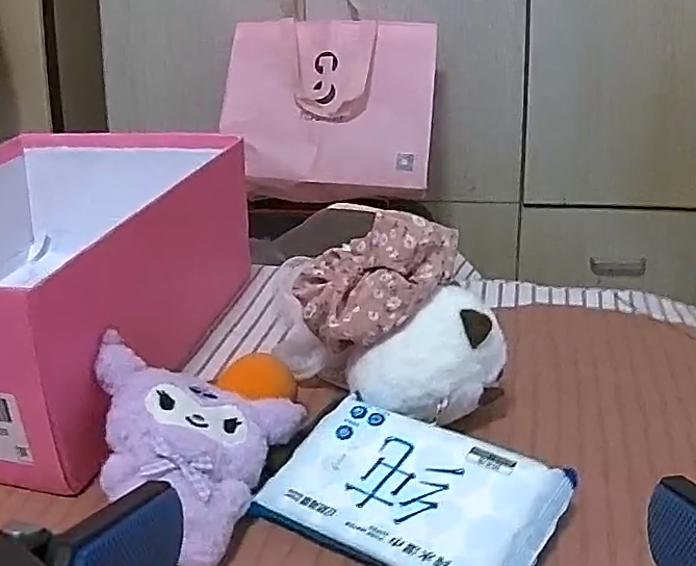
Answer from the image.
depth reading for pixel (216, 33): 1.220m
camera-to-pixel (218, 538) distance: 0.313m
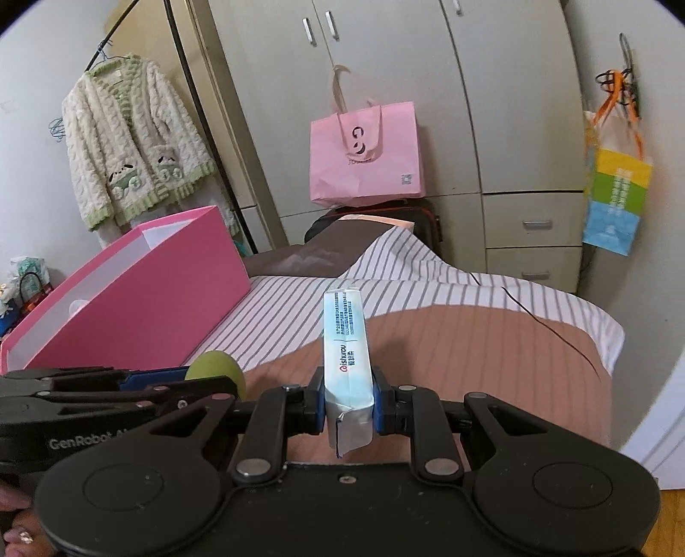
depth reading for pixel (276, 80): 0.818m
camera-to-pixel (420, 81) distance: 0.715m
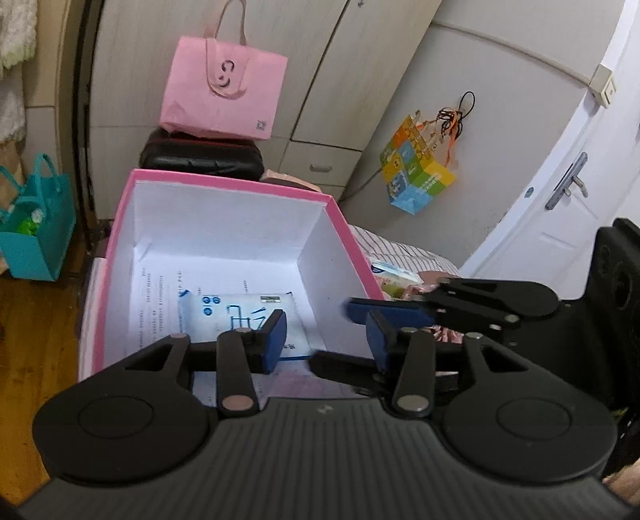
depth reading for pixel (463, 194): 0.813m
camera-to-pixel (149, 115) distance: 0.733m
